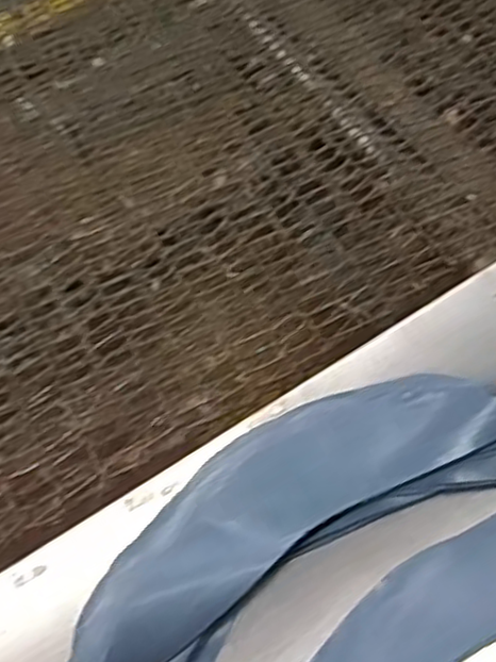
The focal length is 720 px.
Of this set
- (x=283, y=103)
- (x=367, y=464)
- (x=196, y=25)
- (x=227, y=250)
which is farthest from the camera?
(x=196, y=25)

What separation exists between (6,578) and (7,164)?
413mm

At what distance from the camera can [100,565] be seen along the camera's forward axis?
46.5 cm

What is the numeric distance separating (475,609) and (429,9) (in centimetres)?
60.5

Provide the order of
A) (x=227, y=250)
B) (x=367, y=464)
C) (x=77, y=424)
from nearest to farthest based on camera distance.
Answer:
(x=367, y=464), (x=77, y=424), (x=227, y=250)

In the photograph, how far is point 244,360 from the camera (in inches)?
21.61

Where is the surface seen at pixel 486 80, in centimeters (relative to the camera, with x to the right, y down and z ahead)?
(22.7, -23.8, 65.5)

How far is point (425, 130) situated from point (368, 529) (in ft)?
1.24

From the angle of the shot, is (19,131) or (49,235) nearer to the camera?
(49,235)

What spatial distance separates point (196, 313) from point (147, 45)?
34.3cm

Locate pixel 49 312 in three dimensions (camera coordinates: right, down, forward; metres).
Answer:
(-0.161, -0.015, 0.626)

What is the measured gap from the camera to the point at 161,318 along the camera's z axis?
1.945 feet

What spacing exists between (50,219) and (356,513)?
0.41 metres

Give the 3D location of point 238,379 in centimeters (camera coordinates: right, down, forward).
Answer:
(-0.5, 3.6, 54.0)

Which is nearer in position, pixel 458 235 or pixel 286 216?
pixel 458 235

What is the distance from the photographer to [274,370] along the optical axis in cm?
53.5

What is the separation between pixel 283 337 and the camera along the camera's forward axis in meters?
0.55

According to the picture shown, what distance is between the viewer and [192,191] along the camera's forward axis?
661 millimetres

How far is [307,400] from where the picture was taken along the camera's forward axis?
485 mm

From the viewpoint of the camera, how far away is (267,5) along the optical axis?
771 mm

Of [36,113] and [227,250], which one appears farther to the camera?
[36,113]

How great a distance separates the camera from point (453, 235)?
1.842ft

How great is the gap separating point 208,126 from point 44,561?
41.4 cm
